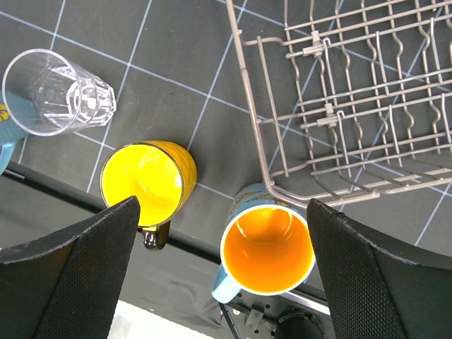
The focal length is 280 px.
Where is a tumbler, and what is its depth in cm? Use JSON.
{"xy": [57, 92], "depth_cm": 33.3}
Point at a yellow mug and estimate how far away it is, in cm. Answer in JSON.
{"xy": [145, 180], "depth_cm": 34.7}
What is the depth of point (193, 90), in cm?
34.3
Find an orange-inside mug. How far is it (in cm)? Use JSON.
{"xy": [268, 248], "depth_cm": 33.0}
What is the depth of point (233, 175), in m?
0.35
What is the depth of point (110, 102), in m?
0.34
